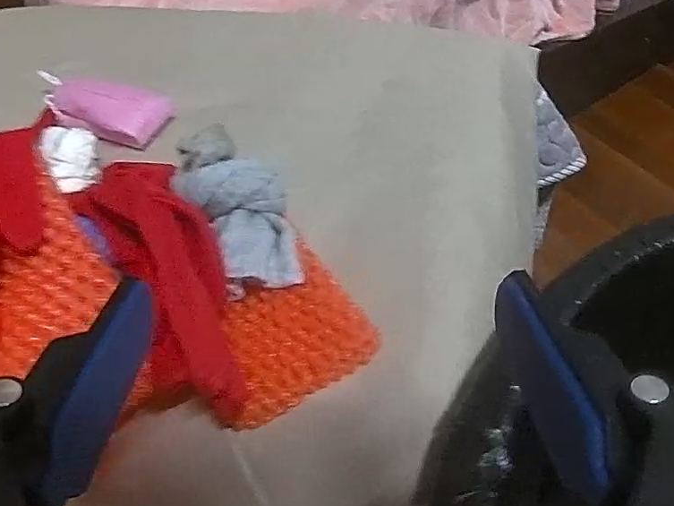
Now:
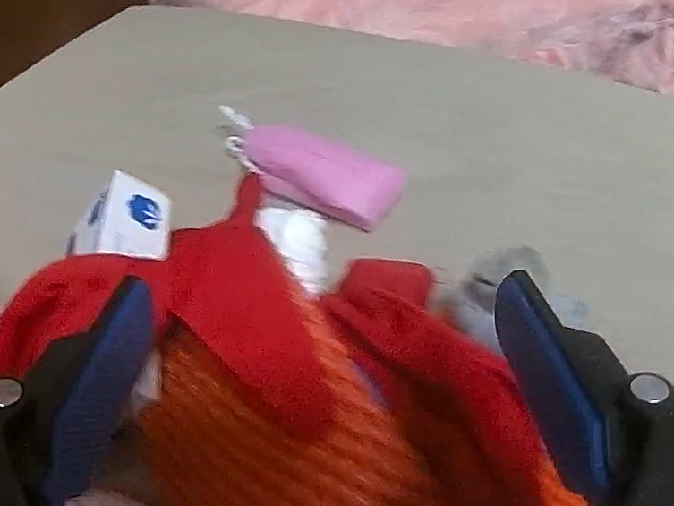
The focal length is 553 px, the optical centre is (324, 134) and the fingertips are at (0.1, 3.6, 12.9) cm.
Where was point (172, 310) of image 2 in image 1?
out of view
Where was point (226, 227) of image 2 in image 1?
[8, 133]
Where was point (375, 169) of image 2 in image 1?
[149, 100]
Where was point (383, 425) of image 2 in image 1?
[85, 246]
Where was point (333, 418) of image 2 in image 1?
[46, 237]
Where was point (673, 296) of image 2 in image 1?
[406, 177]
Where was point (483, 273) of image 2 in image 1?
[184, 146]
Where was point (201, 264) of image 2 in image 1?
out of view
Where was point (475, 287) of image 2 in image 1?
[182, 157]
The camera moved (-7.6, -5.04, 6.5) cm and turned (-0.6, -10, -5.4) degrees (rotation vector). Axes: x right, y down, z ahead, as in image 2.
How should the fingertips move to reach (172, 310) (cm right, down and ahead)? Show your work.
In image 1: out of view, so can't triangulate
Depth by eye ≈ 15.3 cm
Right of the camera ≈ -4.5 cm
Down from the camera ≈ 5.2 cm
From the fingertips = (right, down, depth) − fingertips = (-4.5, 5.2, 15.3) − (0.1, 3.6, 12.9) = (-4.6, 1.6, 2.4) cm
Between the fingers? no
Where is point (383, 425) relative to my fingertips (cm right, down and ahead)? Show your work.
In image 1: (85, 246)
Lens distortion: too large to triangulate
Depth by eye ≈ 14.0 cm
Right of the camera ≈ 1.7 cm
Down from the camera ≈ 8.2 cm
From the fingertips = (right, down, depth) − fingertips = (1.7, 8.2, 14.0) − (0.1, 3.6, 12.9) = (1.6, 4.6, 1.1) cm
Between the fingers? no
